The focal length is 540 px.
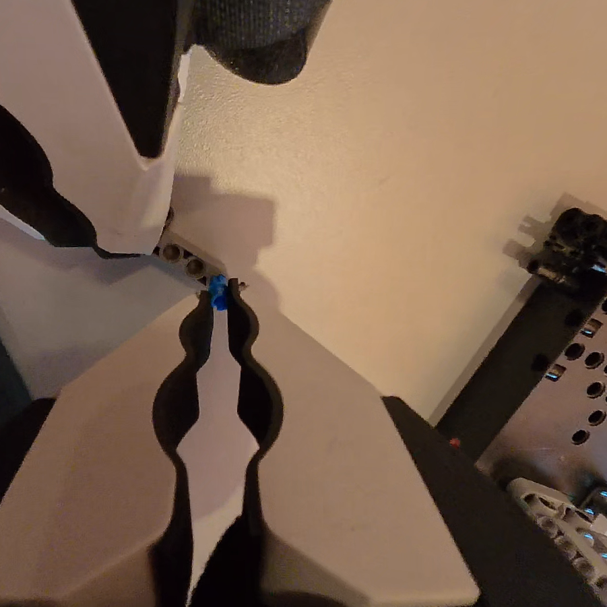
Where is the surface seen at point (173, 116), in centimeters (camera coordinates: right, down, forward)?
(-2.2, -3.0, 9.0)

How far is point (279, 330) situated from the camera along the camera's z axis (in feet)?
0.372

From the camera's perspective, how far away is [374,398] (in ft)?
0.318

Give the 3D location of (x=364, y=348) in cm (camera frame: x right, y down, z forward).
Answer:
(1.8, 1.7, 18.8)

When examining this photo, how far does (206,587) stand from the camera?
23.8 centimetres

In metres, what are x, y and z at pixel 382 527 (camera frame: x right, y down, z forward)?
(0.010, 0.030, 0.072)

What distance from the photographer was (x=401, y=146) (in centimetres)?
16.4

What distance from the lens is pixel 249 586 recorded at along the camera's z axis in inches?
9.71

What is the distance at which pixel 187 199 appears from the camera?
154 mm

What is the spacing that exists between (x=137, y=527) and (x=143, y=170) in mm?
56

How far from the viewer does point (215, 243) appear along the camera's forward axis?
0.528 ft

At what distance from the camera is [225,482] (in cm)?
19.7

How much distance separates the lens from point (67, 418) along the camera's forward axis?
0.083m
